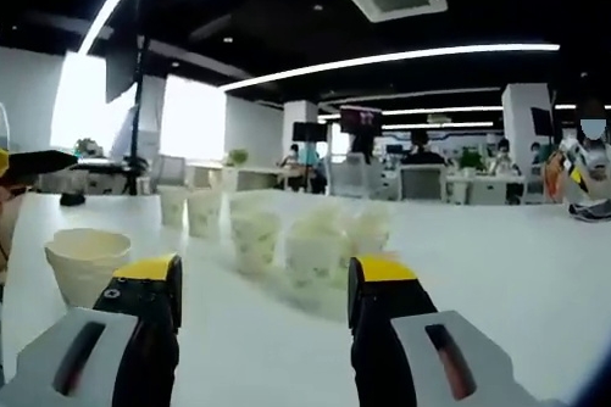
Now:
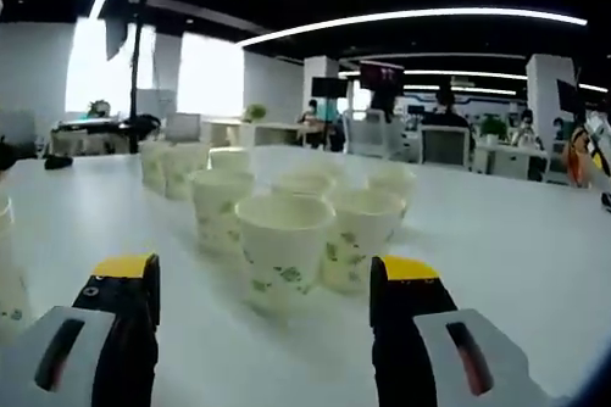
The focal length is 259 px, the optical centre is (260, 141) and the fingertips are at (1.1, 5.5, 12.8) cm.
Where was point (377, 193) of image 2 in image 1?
[360, 225]
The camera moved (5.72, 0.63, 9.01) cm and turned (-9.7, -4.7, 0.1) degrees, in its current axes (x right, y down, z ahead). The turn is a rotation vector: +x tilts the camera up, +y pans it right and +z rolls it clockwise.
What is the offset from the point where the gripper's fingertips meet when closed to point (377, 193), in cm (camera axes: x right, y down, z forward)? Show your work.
Same point in image 1: (360, 225)
Lens distortion: too large to triangulate
Depth: about 22.6 cm
Right of the camera: about 11.2 cm
Down from the camera: about 4.9 cm
Offset = (right, down, depth) - fingertips = (11.2, 4.9, 22.6) - (1.1, 5.5, 12.8) = (10.1, -0.6, 9.8) cm
If I closed now, would that point be between the fingertips? no
